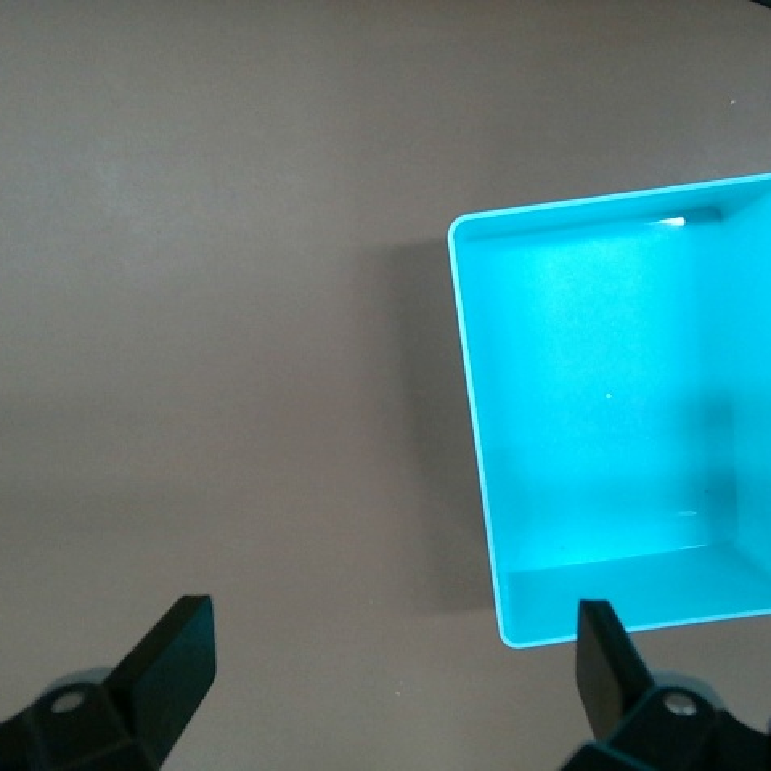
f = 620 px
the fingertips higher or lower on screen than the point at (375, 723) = higher
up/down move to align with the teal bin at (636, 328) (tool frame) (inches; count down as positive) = -2.7
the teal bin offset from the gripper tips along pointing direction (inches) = 14.3
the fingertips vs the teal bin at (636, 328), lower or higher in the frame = lower
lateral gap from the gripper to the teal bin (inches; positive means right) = 6.9
